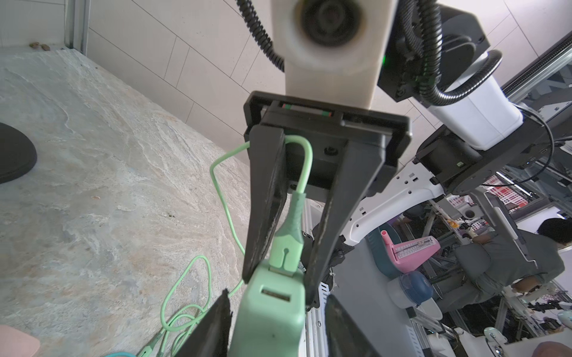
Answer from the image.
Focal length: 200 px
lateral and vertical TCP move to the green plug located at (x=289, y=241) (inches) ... right by 0.2 / up by 0.9
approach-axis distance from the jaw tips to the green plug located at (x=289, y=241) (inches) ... 0.5
